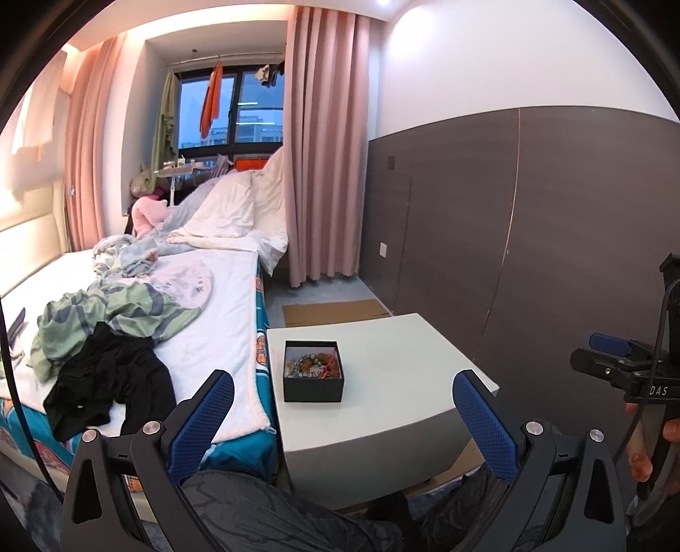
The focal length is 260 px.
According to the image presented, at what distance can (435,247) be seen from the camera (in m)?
1.233

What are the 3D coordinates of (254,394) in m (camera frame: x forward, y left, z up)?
(0.439, 0.161, -0.184)

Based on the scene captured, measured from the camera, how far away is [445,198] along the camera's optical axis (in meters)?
1.110

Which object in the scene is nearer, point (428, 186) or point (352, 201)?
point (428, 186)

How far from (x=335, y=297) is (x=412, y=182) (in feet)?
3.231

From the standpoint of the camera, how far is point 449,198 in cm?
108.6

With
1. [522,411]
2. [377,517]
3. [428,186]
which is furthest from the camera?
[428,186]

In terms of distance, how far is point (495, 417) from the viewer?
0.072m

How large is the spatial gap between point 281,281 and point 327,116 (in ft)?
4.445

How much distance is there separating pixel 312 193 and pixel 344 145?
0.455 meters

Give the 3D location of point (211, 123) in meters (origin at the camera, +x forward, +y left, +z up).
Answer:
(1.813, 1.198, 1.583)

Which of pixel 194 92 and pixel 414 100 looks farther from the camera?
pixel 194 92

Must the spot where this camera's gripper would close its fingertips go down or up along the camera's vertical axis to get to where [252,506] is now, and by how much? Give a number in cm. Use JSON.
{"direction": "down", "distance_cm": 24.1}

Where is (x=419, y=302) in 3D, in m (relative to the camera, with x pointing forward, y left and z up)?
(1.406, -0.433, -0.044)

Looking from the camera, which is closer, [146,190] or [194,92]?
[146,190]

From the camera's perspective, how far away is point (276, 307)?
1730 mm

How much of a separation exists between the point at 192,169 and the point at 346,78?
1397mm

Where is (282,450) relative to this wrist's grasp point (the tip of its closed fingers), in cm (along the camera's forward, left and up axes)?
(21.4, 9.0, -20.4)

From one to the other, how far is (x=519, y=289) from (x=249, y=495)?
0.939 m

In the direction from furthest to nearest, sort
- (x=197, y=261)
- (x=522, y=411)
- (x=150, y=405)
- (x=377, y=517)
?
1. (x=197, y=261)
2. (x=522, y=411)
3. (x=377, y=517)
4. (x=150, y=405)

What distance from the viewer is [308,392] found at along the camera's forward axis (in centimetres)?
42.9

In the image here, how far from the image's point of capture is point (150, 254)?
3.278ft

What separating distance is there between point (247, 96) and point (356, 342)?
3047 millimetres

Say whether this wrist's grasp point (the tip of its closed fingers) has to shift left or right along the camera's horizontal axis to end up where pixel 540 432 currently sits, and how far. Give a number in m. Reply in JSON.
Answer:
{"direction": "right", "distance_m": 0.065}

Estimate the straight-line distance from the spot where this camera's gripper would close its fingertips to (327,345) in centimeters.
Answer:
40.2

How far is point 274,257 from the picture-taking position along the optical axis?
1.541 meters

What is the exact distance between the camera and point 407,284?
1526 mm
